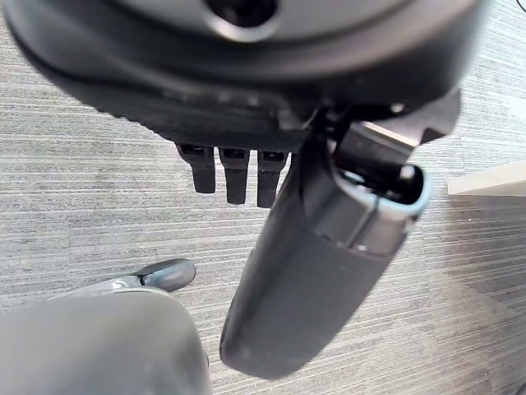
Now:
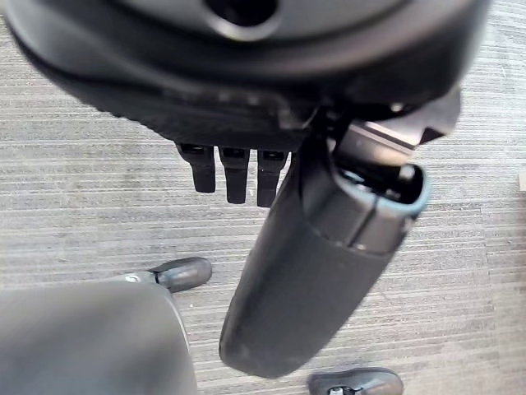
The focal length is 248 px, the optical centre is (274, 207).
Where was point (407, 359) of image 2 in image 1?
[366, 336]
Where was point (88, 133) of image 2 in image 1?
[51, 128]
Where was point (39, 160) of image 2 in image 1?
out of view
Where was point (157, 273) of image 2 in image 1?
[142, 277]
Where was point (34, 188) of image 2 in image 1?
out of view
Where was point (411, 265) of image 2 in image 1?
hidden
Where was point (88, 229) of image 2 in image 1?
[55, 234]
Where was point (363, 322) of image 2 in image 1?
hidden
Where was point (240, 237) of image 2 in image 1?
[222, 238]
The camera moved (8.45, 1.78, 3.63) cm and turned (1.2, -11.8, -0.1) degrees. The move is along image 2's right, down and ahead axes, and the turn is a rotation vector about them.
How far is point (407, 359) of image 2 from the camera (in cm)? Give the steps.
Same point in image 1: (366, 336)
Lens distortion: small
With the camera's turn undone = (366, 336) rotated by (-1.2, 11.8, 0.1) degrees = (431, 357)
Shift in x = 431 - 407 = 24 px
Pixels from centre = 431 - 274 = 157 px
Depth = (focal length * move right - pixels from centre * move ahead) / shift = (248 * 8.45 - 157 * 3.63) / 24 = (2095.6 - 569.91) / 24 = 1525.69 / 24 = 63.6 cm
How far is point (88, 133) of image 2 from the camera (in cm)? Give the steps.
Same point in image 1: (51, 128)
Lens distortion: small
With the camera's turn undone = (51, 128) rotated by (-1.2, 11.8, 0.1) degrees = (131, 144)
Shift in x = 131 - 88 = 43 px
Pixels from centre = 131 - 274 = -143 px
Depth = (focal length * move right - pixels from centre * move ahead) / shift = (248 * 8.45 - (-143) * 3.63) / 43 = (2095.6 - (-519.09)) / 43 = 2614.69 / 43 = 60.8 cm
